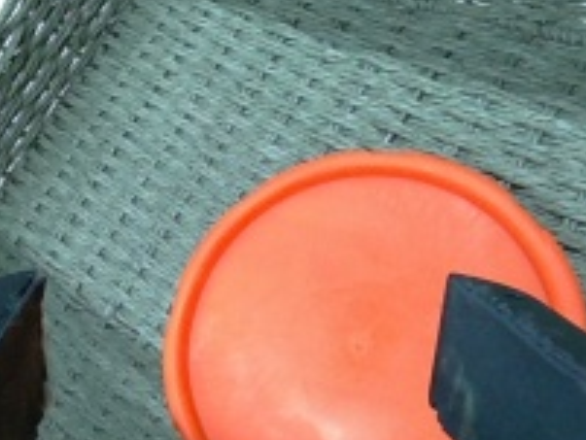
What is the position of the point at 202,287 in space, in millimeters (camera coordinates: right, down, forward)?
(-38, 28, 259)

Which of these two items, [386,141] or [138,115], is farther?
[138,115]

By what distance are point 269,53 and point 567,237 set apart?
157mm

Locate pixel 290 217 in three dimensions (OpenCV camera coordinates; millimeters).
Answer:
(-2, -1, 260)

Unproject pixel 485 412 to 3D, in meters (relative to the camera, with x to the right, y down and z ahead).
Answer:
(0.026, 0.026, 0.091)

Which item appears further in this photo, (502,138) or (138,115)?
(138,115)

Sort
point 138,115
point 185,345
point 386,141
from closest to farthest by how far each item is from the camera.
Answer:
point 185,345
point 386,141
point 138,115

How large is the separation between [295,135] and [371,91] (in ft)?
0.122

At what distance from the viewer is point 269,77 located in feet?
1.032

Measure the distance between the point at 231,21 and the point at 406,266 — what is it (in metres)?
0.167

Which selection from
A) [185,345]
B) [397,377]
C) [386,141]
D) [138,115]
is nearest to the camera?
[397,377]

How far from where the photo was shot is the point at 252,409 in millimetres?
237

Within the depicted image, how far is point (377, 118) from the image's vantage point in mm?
285

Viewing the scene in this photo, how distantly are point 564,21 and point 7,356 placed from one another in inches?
9.81

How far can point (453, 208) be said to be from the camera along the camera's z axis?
24.1 cm

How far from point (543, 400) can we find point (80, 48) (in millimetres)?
331

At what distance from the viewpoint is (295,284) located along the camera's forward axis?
0.251 m

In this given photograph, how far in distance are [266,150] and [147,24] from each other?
4.66 inches

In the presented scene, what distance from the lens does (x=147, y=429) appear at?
0.867 feet

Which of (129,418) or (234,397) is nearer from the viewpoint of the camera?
(234,397)

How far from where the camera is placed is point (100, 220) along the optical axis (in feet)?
1.036

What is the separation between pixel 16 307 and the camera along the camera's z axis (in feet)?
0.263

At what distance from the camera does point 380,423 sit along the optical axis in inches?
8.81
